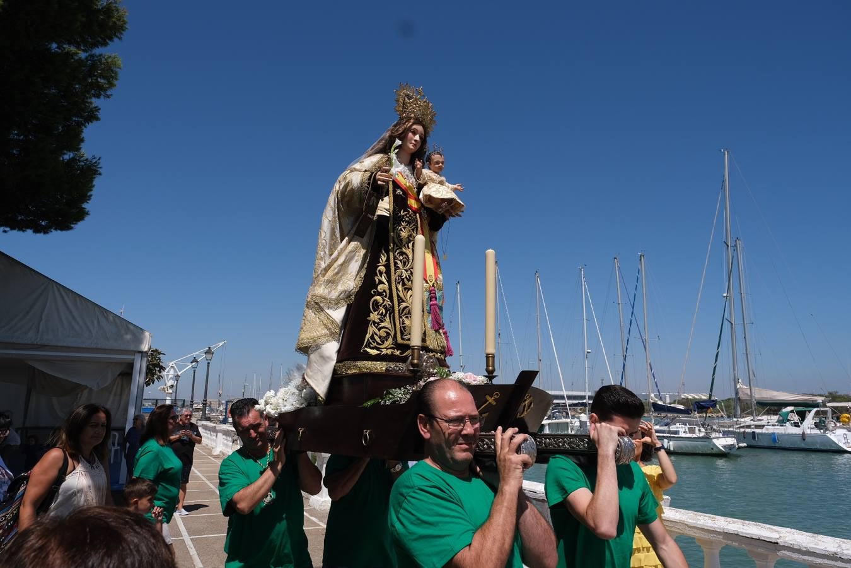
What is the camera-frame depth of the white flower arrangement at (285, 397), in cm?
332.0
